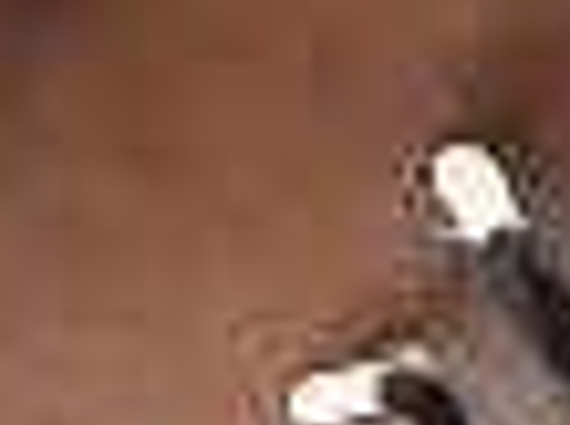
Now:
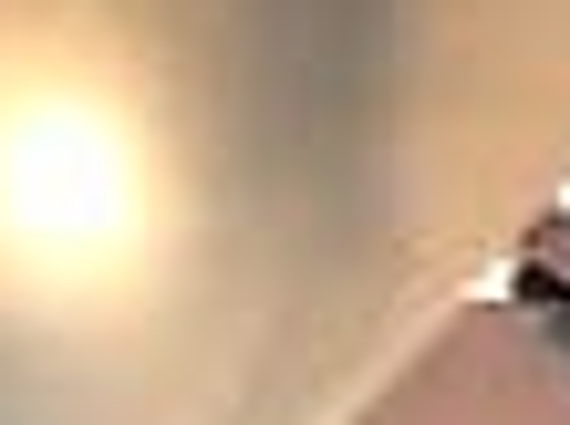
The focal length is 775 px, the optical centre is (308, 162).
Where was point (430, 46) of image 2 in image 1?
out of view
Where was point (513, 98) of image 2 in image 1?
out of view
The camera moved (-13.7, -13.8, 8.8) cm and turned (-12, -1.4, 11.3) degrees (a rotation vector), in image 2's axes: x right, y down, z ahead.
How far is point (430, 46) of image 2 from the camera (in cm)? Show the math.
Same point in image 1: out of view, so can't triangulate
Depth by eye ≈ 9.6 cm
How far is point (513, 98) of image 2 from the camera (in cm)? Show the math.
Same point in image 1: out of view, so can't triangulate
Depth by eye ≈ 10.8 cm
